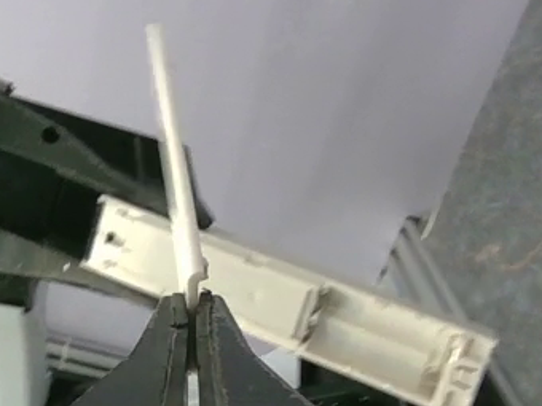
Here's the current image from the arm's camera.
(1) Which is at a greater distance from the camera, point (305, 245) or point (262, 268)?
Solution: point (305, 245)
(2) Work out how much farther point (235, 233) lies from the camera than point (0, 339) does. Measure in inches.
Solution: 13.9
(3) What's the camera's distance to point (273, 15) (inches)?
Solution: 28.9
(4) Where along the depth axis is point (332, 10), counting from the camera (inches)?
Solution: 29.0
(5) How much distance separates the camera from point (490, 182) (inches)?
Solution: 26.3
